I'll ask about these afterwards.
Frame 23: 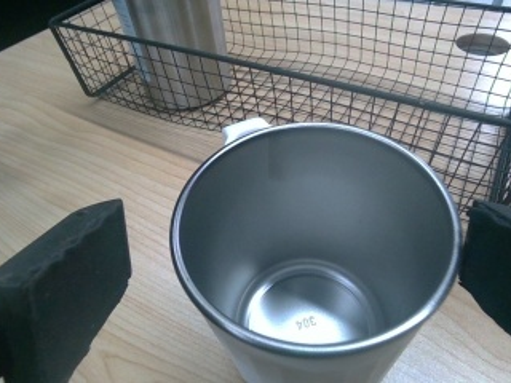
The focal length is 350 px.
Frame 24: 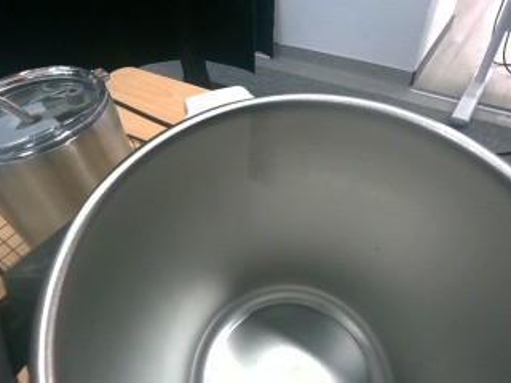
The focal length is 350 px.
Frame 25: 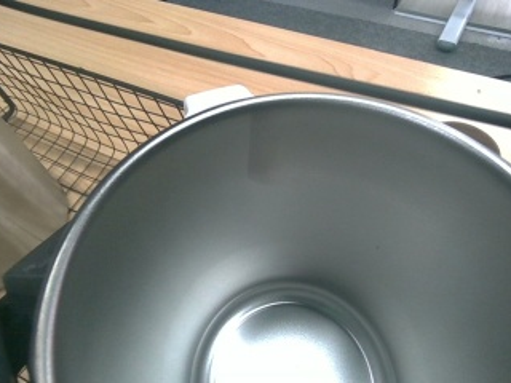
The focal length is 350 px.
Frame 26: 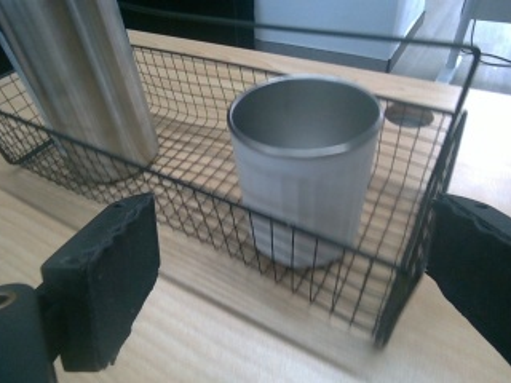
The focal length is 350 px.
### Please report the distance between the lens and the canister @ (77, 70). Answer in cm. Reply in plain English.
The image puts the canister @ (77, 70) at a depth of 25.4cm.

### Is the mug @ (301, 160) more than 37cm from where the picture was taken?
No.

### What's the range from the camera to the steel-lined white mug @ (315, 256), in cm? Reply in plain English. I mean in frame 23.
The z-distance from the camera to the steel-lined white mug @ (315, 256) is 18.8cm.

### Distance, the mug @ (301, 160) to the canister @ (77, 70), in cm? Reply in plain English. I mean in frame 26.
The estimated distance from the canister @ (77, 70) to the mug @ (301, 160) is 18.7cm.

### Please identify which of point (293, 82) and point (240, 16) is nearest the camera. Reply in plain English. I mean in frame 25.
Looking at point (293, 82) and point (240, 16), the camera sits closer to point (293, 82).

